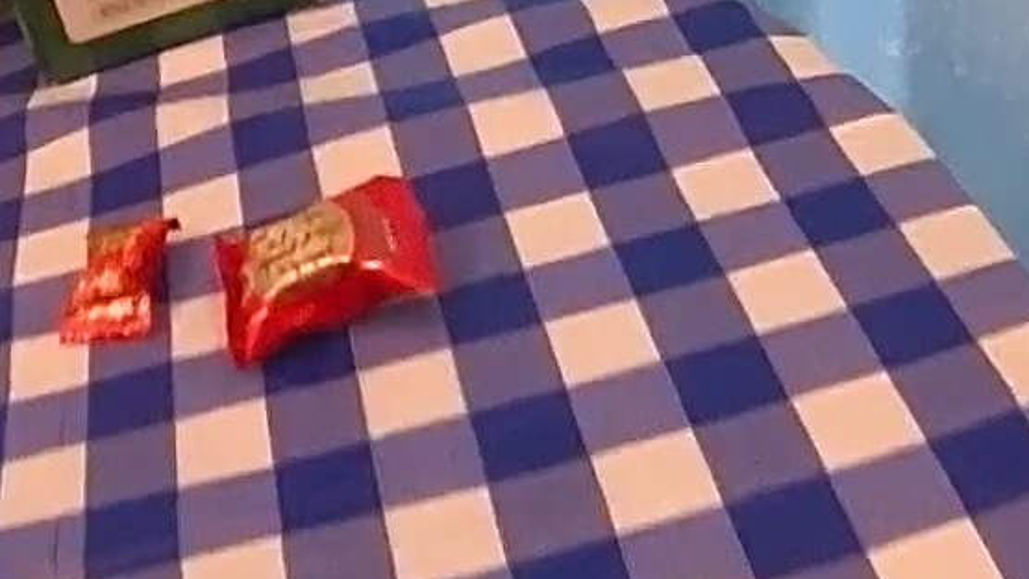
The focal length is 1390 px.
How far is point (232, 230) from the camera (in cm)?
46.3
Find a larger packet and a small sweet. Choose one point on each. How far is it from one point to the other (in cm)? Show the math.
Larger packet: at (326, 265), depth ≈ 40.0 cm
Small sweet: at (119, 280), depth ≈ 43.7 cm
Gap in the image plane ≈ 6.8 cm
Depth gap = 43.7 − 40.0 = 3.7 cm
Straight-line distance = √(gap in the image plane² + depth gap²) = √(6.8² + 3.7²) = 7.7 cm
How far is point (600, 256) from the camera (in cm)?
41.8
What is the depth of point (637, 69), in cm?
47.8
